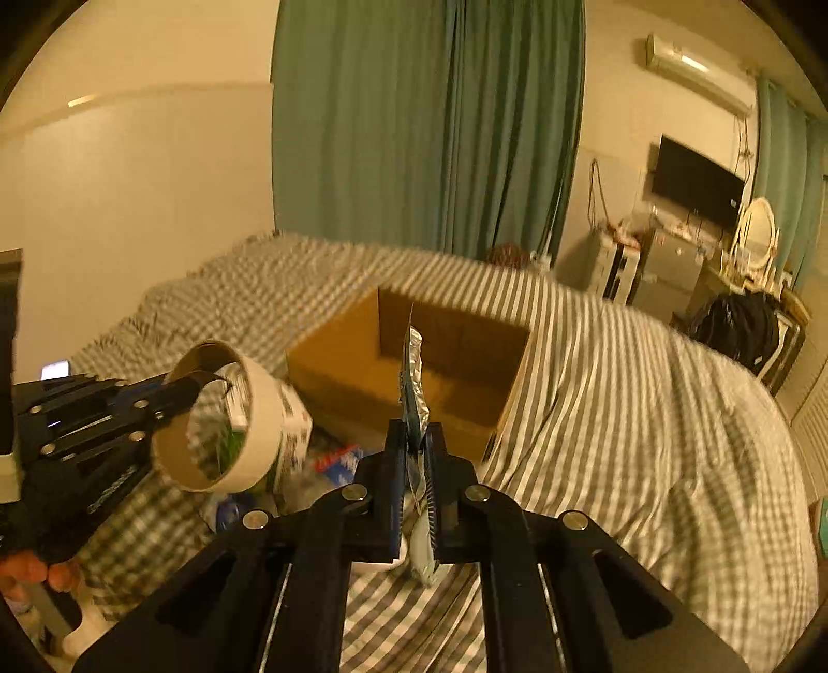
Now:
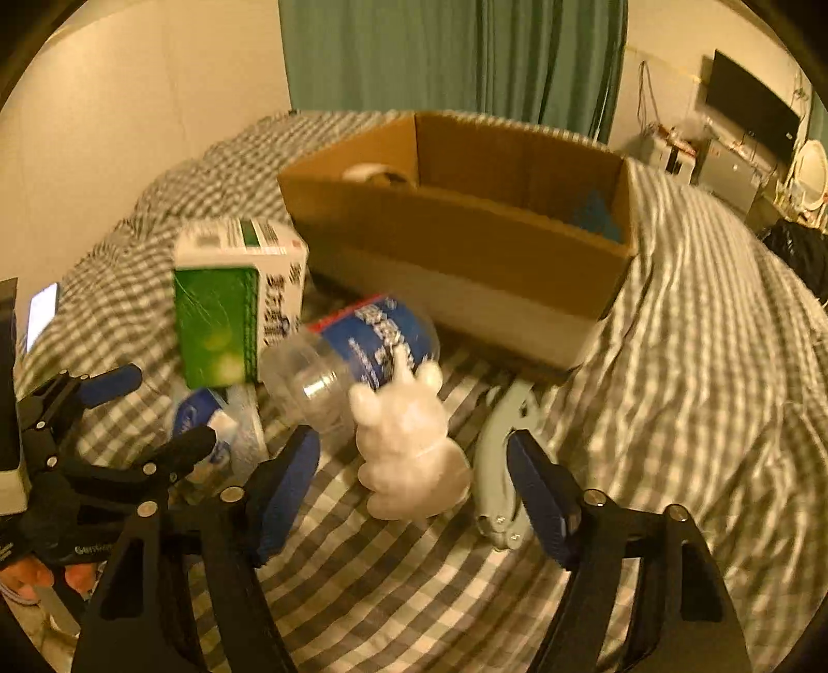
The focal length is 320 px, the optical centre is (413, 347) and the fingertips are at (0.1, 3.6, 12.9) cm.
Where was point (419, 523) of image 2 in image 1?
[380, 575]
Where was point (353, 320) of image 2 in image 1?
[340, 465]
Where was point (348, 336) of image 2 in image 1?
[338, 473]
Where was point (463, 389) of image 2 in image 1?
[405, 500]
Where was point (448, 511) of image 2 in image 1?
[397, 569]
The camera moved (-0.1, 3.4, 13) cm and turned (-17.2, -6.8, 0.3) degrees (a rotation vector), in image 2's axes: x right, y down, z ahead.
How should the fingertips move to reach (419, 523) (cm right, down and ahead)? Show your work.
Match in image 1: (380, 575)
Lens distortion: too large to triangulate
Estimated depth ~ 14.5 cm
Right of the camera ~ 0.3 cm
Down from the camera ~ 9.0 cm
From the fingertips = (right, down, depth) - fingertips = (0.3, 9.0, 14.5) - (0.1, 3.6, 12.9) = (0.2, 5.4, 1.6) cm
Would closing now pinch that exact spot? no
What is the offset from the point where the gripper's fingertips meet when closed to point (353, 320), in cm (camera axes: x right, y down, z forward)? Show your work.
Match in image 1: (340, 465)
Lens distortion: too large to triangulate
Estimated depth ~ 16.0 cm
Right of the camera = (x - centre x) * depth / focal length = (353 - 413) * 16.0 / 320 = -3.0 cm
Down from the camera = (y - centre y) * depth / focal length = (320 - 347) * 16.0 / 320 = -1.4 cm
From the fingertips = (right, down, depth) - fingertips = (-3.0, -1.4, 16.0) - (0.1, 3.6, 12.9) = (-3.1, -5.0, 3.1) cm
Would closing now pinch that exact spot? no
